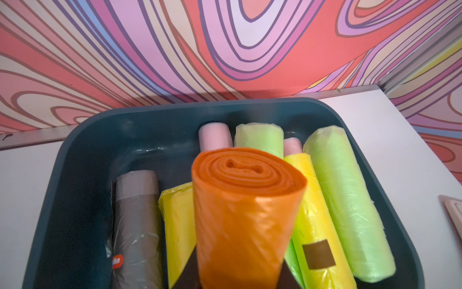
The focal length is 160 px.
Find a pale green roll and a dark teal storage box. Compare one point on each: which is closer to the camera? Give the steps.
Pale green roll: at (262, 136), depth ≈ 17.1 cm
Dark teal storage box: at (125, 140), depth ≈ 21.1 cm
Depths: 17.1 < 21.1
Closer to the camera: pale green roll
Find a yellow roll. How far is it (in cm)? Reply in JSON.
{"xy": [326, 272], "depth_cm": 14.2}
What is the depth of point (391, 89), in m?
0.456
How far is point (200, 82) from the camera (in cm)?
27.6
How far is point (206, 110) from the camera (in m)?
0.216
